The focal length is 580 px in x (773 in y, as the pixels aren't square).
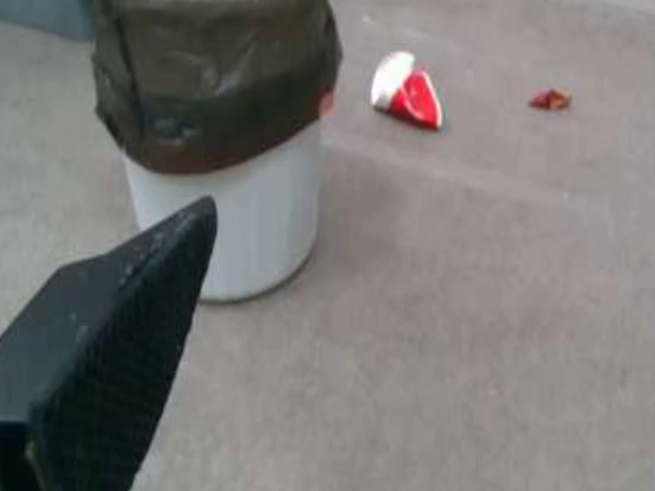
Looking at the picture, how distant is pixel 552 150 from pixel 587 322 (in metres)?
0.327

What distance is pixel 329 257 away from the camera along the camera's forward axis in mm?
689

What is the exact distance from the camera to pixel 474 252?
0.692 m

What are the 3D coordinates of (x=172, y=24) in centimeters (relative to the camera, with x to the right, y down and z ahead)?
(-11.7, -12.8, 46.4)

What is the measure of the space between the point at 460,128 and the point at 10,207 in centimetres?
62.2

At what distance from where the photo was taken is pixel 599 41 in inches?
47.67

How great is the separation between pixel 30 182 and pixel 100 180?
0.083 m

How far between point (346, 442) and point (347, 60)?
714 millimetres

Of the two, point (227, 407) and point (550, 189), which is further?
point (550, 189)

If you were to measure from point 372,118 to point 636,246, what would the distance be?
433mm

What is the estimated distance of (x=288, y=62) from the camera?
1.677 feet

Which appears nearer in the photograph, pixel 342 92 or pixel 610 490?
pixel 610 490

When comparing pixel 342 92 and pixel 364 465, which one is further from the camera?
pixel 342 92

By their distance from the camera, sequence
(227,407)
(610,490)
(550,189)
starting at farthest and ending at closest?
(550,189)
(227,407)
(610,490)

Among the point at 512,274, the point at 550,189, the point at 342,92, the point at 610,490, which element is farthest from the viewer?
the point at 342,92

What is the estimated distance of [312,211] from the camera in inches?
25.84

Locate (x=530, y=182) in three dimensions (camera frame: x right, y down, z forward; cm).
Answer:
(29.3, -6.7, 80.0)

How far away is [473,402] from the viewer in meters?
0.534

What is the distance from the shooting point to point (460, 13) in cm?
131.4

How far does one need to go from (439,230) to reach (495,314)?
13.5 centimetres

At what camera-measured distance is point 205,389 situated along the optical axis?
1.822 feet

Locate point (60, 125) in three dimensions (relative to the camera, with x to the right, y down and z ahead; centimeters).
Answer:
(-38.8, -13.5, 91.6)

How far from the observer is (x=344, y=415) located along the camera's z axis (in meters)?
0.530
